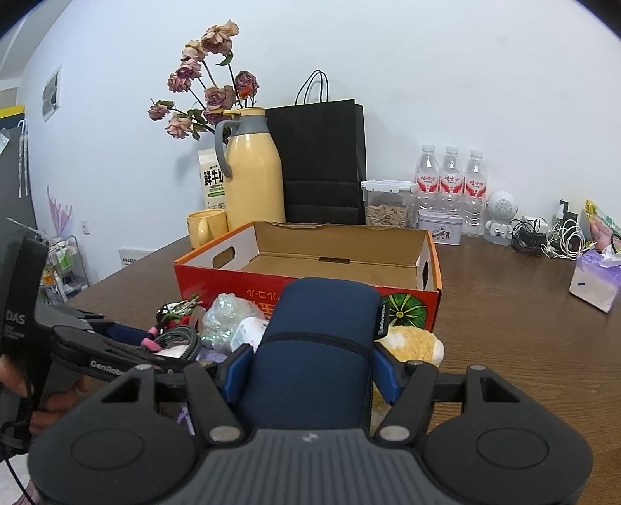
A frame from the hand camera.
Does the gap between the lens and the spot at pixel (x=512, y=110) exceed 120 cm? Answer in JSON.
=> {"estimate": false}
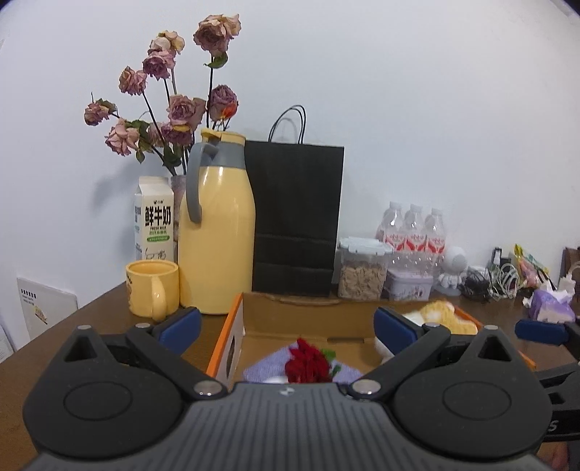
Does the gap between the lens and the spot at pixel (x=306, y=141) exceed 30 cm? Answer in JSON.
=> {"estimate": true}
